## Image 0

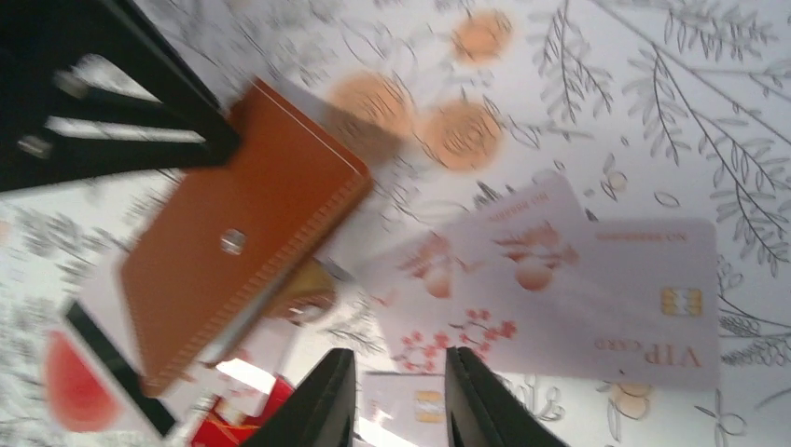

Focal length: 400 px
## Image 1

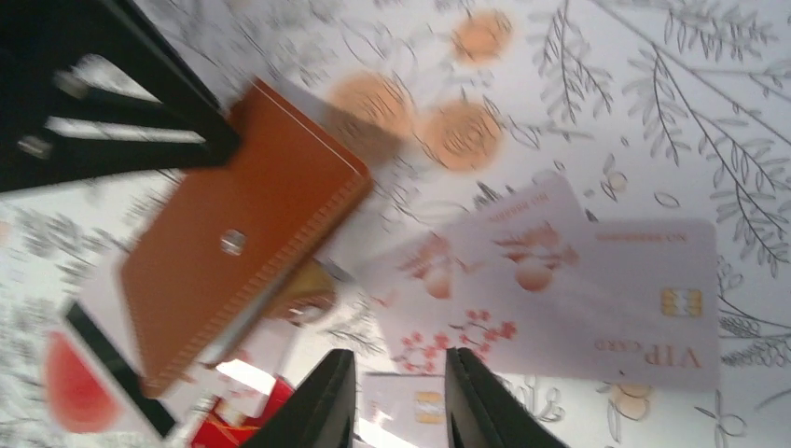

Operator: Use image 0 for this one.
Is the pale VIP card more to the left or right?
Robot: right
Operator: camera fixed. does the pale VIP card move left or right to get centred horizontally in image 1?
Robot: left
